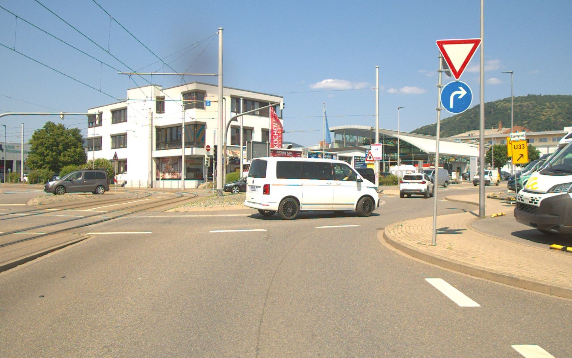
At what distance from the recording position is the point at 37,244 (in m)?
10.6

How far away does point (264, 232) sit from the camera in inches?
519

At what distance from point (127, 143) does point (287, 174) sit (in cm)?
5263

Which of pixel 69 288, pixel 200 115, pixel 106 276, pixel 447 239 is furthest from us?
pixel 200 115

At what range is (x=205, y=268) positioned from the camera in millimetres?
8201

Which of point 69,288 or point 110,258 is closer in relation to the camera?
point 69,288

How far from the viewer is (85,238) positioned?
454 inches

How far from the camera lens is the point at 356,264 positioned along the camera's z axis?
8.64m

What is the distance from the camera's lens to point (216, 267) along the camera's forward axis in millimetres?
8314

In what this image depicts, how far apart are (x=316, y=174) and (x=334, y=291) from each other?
1029 centimetres

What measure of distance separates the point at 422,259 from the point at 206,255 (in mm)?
3931

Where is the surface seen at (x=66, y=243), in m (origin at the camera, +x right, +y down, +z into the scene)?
(-4.61, 1.29, 10.71)

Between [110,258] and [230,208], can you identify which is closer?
[110,258]

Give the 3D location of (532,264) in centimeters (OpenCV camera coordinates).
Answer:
(389, 127, 794)

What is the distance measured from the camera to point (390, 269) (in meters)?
8.24

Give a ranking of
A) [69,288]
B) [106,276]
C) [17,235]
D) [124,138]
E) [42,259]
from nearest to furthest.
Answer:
[69,288] < [106,276] < [42,259] < [17,235] < [124,138]

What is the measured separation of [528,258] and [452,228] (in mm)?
4165

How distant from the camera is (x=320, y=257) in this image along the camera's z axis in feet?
30.7

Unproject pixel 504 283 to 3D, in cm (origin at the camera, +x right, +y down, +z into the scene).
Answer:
(309, 141, 714)

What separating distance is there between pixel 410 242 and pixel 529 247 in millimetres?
2203

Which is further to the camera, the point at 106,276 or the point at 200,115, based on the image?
the point at 200,115

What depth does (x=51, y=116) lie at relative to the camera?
141 feet

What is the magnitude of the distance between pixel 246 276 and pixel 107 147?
72.0 metres
